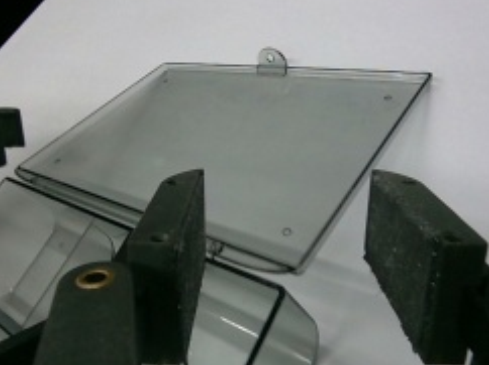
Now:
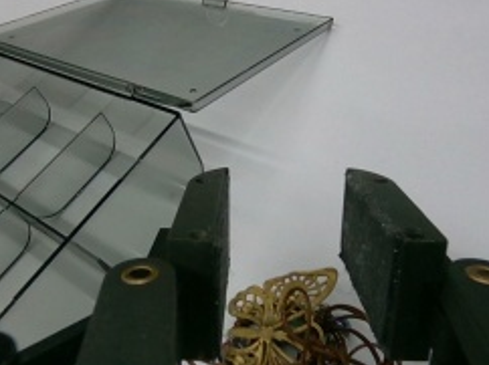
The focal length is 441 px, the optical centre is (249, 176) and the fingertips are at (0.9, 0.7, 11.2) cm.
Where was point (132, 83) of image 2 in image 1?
[211, 239]
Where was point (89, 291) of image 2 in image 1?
out of view
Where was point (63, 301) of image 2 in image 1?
out of view
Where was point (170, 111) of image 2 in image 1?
[271, 285]
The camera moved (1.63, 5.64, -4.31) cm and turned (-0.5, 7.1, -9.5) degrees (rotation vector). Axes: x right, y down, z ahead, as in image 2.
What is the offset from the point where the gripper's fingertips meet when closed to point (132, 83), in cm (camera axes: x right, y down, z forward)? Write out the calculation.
Match in image 1: (211, 239)
Lens distortion: small
Without the rotation = (211, 239) rotated by (0.5, -7.1, 9.5) degrees = (146, 224)
Parallax in y = 224 - 83 = 141 px
Pixels from centre = 224 - 176 = 48 px
Depth = (focal length * move down - pixels from centre * move ahead) / parallax = (441 * 5.64 - 48 * (-4.31)) / 141 = (2487.24 - (-206.88)) / 141 = 2694.12 / 141 = 19.1 cm
Right of the camera = (x - centre x) * depth / focal length = (132 - 249) * 19.1 / 441 = -5.1 cm
Down from the camera = (y - centre y) * depth / focal length = (83 - 176) * 19.1 / 441 = -4.0 cm
Offset = (right, down, depth) - fingertips = (-5.1, -4.0, 19.1) - (0.9, 0.7, 11.2) = (-6.0, -4.7, 7.9) cm
Would the fingertips close on that exact spot? no
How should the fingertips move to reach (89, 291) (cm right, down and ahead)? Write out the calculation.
Match in image 1: out of view, so can't triangulate
Depth ≈ 16.2 cm
Right of the camera = (x - centre x) * depth / focal length = (89 - 249) * 16.2 / 441 = -5.9 cm
Down from the camera = (y - centre y) * depth / focal length = (291 - 176) * 16.2 / 441 = 4.2 cm
Offset = (right, down, depth) - fingertips = (-5.9, 4.2, 16.2) - (0.9, 0.7, 11.2) = (-6.8, 3.5, 5.0) cm
Would the fingertips close on that exact spot? no
